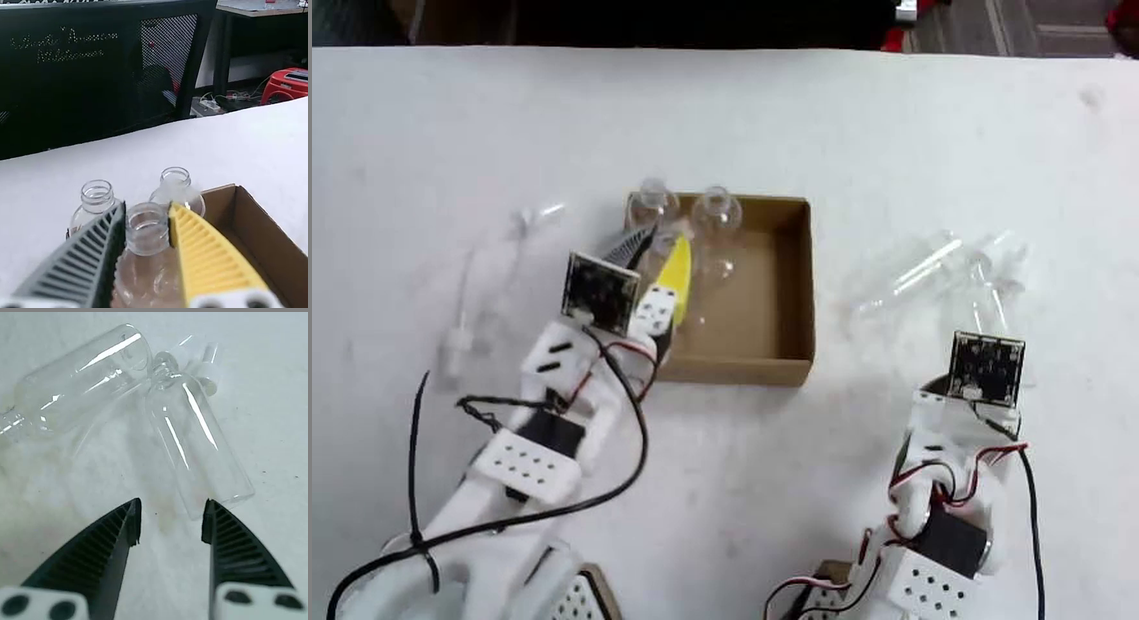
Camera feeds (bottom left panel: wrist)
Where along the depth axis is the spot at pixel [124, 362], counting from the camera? The z-distance from the camera to the spot at pixel [124, 362] is 0.242 meters.
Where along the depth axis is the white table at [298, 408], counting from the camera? The z-distance from the camera to the white table at [298, 408] is 0.252 meters.
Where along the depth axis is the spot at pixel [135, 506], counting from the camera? The z-distance from the camera to the spot at pixel [135, 506] is 0.135 meters.
